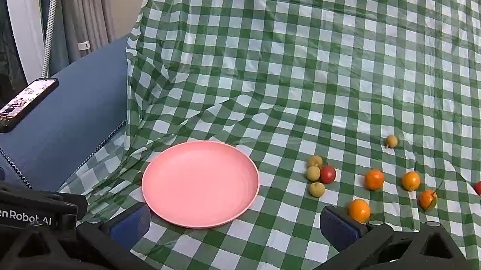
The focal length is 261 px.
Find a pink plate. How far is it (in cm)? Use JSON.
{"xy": [200, 183], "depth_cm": 45.0}
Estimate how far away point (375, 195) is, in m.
0.426
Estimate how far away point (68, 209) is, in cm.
10.3
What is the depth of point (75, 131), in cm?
40.4
